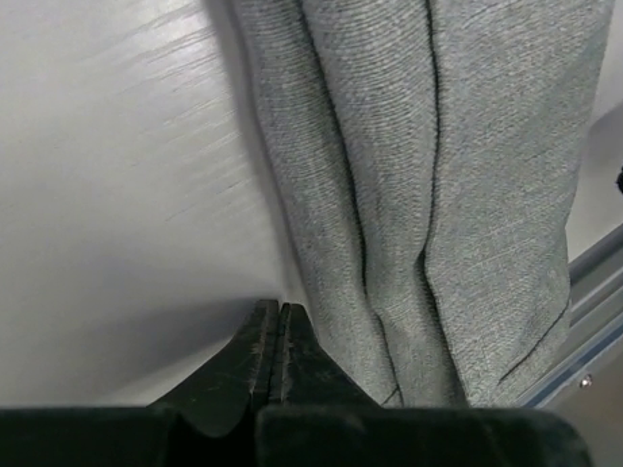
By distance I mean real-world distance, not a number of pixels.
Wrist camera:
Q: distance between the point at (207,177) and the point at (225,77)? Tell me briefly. ~22mm
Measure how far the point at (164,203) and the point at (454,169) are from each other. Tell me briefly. Close to 71mm.
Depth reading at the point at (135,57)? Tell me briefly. Maybe 99mm.
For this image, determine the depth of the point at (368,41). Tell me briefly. About 102mm from the camera.
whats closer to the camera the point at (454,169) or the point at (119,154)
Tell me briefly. The point at (119,154) is nearer.
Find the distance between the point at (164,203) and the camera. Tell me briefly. Approximately 116mm.
